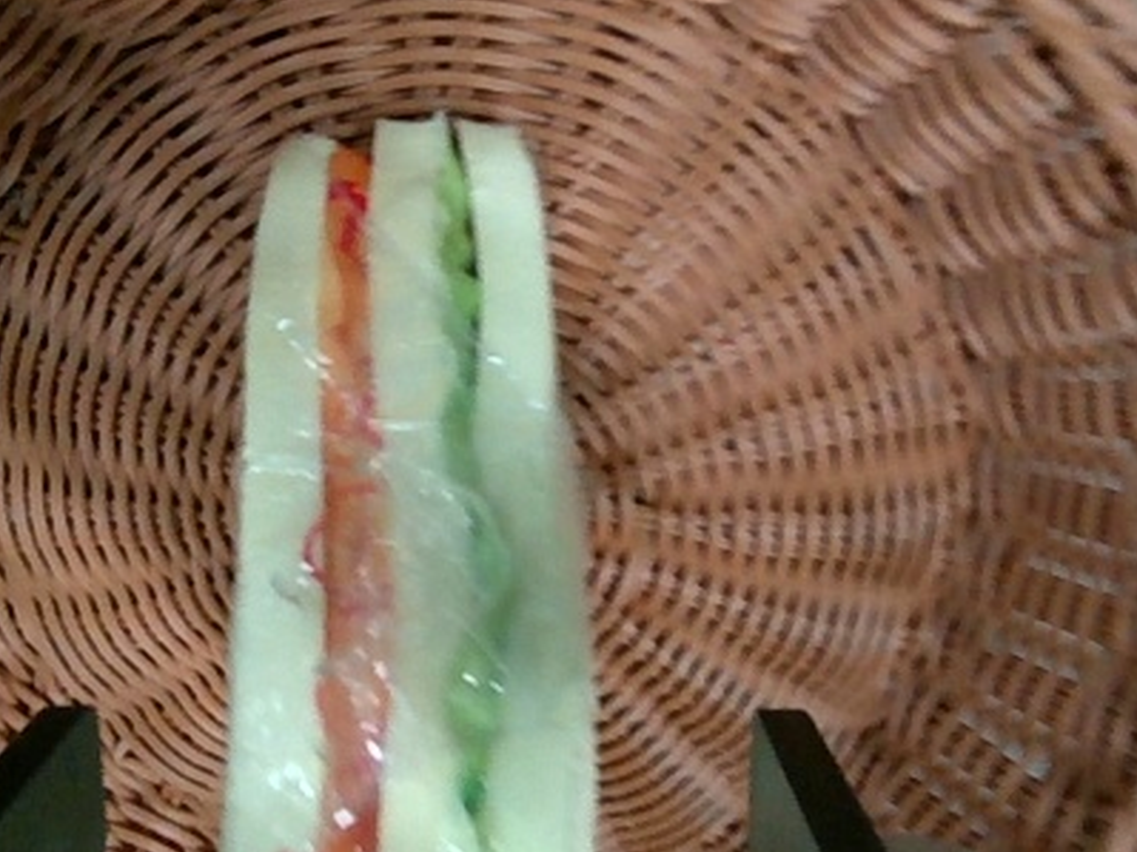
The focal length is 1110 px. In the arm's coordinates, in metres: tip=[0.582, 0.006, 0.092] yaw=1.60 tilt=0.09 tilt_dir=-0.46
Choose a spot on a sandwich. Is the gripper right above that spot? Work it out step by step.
Sandwich: at (411, 645)
Going straight down, the gripper lands at: (436, 724)
Offset right in the image ≈ -0.002 m
Offset up in the image ≈ 0.018 m
Image right, in the arm's axes = (cos(yaw), sin(yaw)) = (cos(1.60), sin(1.60)) = (-0.029, 1.000)
Image up, in the arm's axes = (-sin(yaw), cos(yaw)) = (-1.000, -0.029)
Move = offset right × image right + offset up × image up = -0.002 × (-0.029, 1.000) + 0.018 × (-1.000, -0.029) = (-0.018, -0.003) m
Target = tip + move = (0.582, 0.006) + (-0.018, -0.003) = (0.564, 0.003) m
Distance to move = √((-0.018)² + (-0.003)²) = 0.018 m
Lined up (within 0.02 m)? 0.018 < 0.02, so yes
